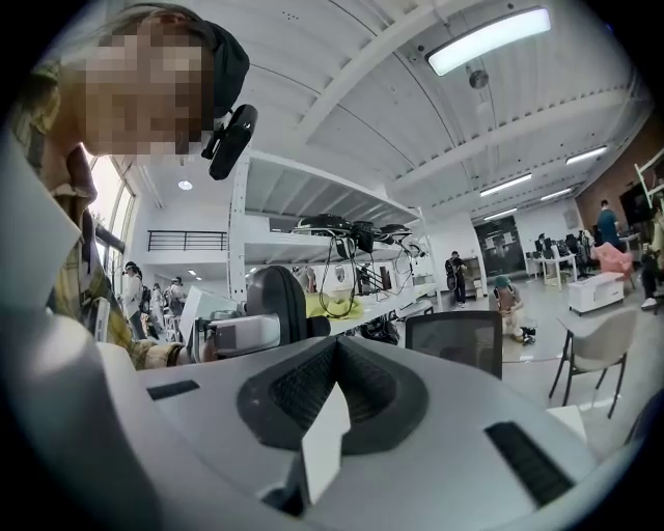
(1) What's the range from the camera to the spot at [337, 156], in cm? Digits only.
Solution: 201.4
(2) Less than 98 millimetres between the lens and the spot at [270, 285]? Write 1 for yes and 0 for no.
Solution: 0
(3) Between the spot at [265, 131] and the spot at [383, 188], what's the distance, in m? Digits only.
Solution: 2.026
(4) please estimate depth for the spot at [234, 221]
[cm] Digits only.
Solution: 52.2
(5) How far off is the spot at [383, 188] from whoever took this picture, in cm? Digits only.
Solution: 256.2
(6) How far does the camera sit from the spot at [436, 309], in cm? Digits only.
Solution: 181.4
